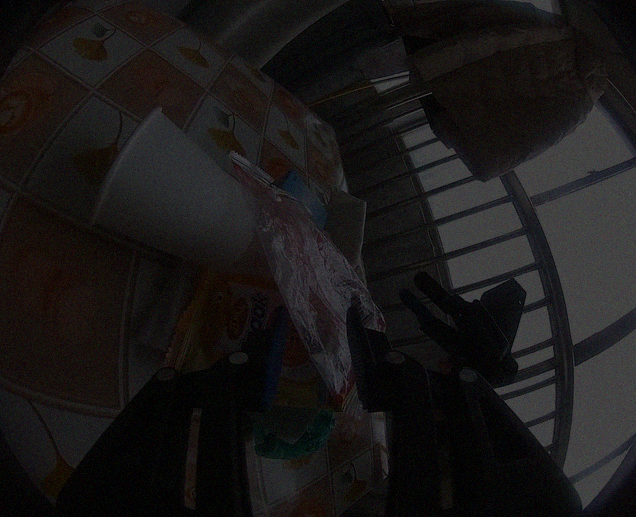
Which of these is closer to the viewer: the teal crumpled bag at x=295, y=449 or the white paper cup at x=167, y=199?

The closer one is the white paper cup.

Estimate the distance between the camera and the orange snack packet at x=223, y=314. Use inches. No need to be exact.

Depth: 5 inches.

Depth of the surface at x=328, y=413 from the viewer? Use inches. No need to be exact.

It's roughly 6 inches from the lens.

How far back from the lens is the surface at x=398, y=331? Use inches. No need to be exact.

Roughly 41 inches.

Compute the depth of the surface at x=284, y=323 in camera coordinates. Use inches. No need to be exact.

4 inches or so.

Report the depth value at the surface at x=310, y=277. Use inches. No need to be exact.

Approximately 6 inches.

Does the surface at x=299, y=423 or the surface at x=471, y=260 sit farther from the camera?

I'd go with the surface at x=471, y=260.

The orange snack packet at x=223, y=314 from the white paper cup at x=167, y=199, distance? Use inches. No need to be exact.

Just about 3 inches.

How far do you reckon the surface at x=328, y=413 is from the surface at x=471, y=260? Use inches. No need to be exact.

Estimated: 37 inches.

